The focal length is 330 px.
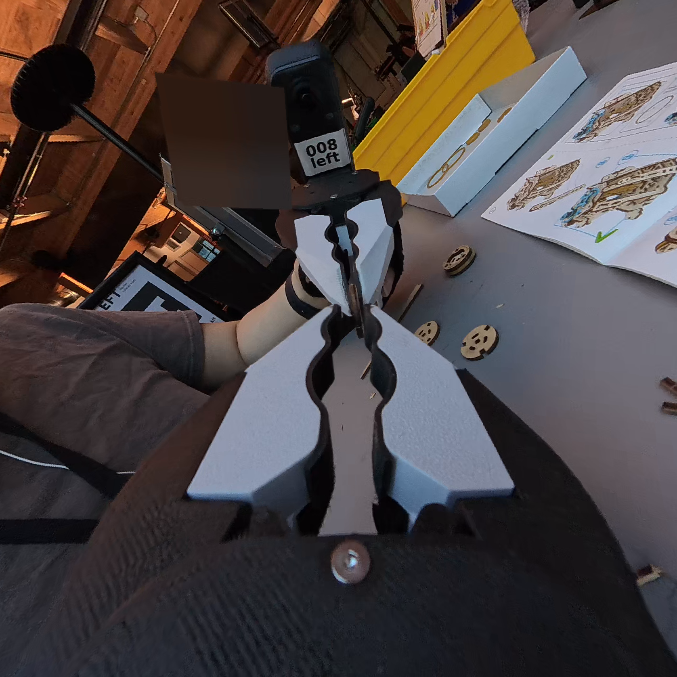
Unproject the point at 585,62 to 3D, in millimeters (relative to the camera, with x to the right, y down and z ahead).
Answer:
(251, -280, 311)

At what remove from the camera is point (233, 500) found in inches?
2.54

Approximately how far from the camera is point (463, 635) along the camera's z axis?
4.2 cm

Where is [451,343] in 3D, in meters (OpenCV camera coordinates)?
(0.078, 0.003, 0.216)

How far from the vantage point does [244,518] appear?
6.2cm

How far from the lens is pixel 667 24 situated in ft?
0.774

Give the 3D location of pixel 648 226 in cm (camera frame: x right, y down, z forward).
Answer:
(15.1, -5.5, 14.8)

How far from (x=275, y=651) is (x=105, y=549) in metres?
0.035

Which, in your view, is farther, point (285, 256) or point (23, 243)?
point (23, 243)

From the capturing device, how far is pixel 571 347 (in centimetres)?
14.5

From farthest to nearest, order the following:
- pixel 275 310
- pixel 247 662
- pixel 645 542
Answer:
pixel 275 310 → pixel 645 542 → pixel 247 662

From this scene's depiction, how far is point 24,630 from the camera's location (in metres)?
0.198

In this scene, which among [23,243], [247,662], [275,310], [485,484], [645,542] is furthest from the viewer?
[23,243]

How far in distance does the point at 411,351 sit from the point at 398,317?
7.65 inches

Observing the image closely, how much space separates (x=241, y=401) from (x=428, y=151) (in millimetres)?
499

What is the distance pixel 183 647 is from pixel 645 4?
0.526 metres

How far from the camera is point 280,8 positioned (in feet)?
15.608

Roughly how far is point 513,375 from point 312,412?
124 millimetres

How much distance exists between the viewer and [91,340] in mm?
363

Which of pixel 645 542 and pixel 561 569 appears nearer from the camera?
pixel 561 569

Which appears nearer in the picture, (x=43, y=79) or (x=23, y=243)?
(x=43, y=79)

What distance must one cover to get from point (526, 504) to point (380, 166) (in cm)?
50.9

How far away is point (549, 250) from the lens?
19.4 centimetres
